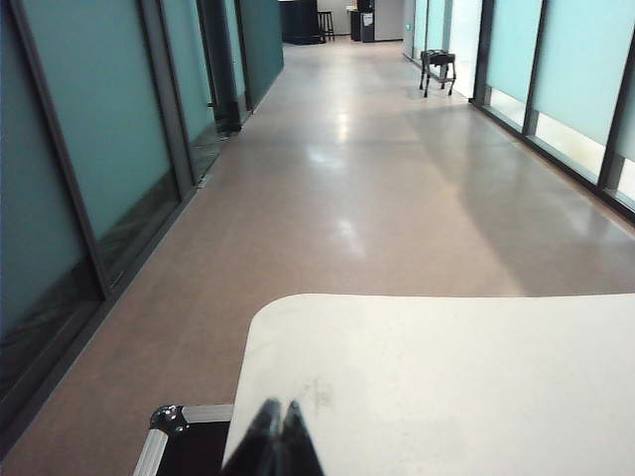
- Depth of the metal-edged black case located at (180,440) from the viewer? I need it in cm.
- 57 cm
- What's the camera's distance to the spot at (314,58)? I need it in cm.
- 709 cm
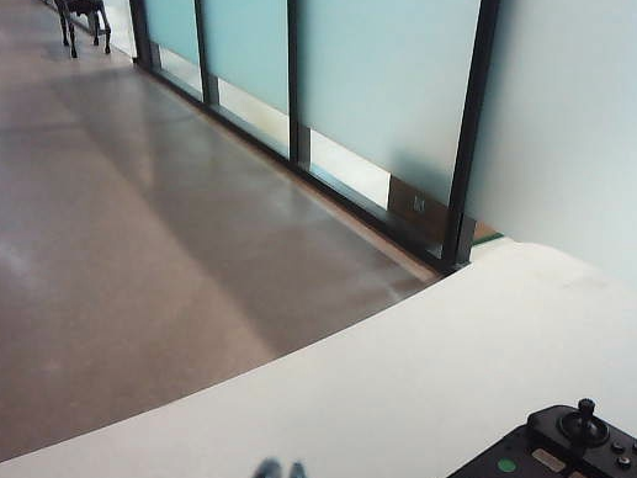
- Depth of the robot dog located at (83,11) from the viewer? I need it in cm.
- 480 cm
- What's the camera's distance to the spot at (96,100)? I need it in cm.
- 372 cm
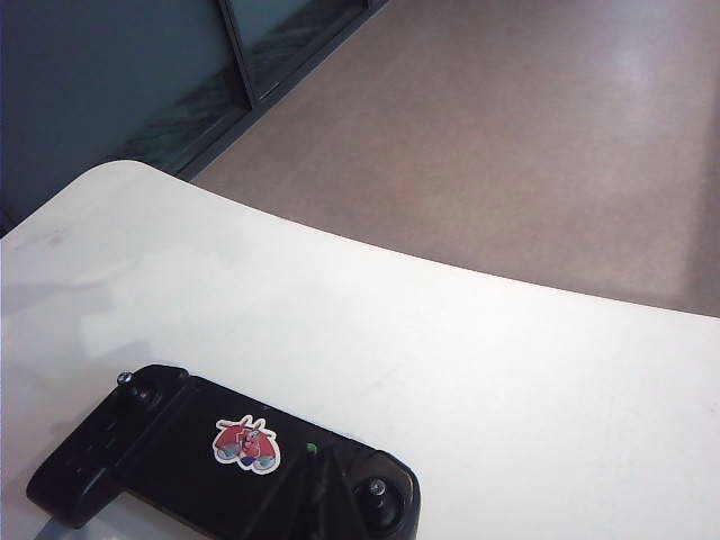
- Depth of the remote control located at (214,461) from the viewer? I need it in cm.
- 31 cm
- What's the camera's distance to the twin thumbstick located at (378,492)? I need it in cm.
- 28 cm
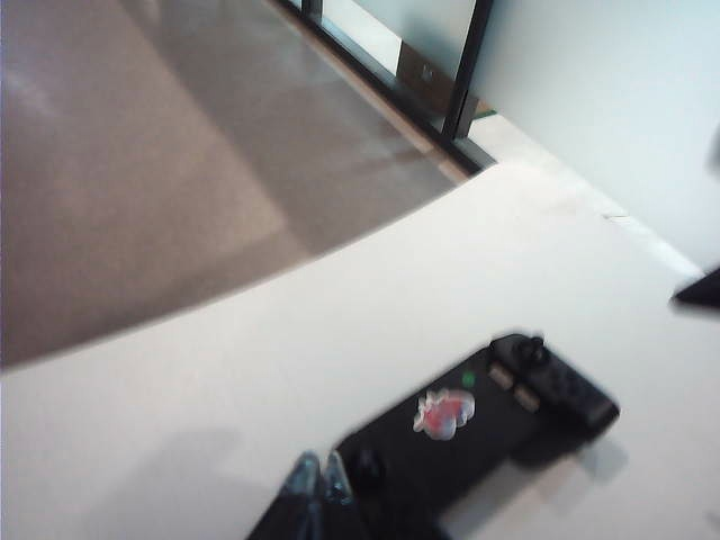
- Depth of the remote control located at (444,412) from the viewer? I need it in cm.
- 39 cm
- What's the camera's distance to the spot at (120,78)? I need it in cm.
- 202 cm
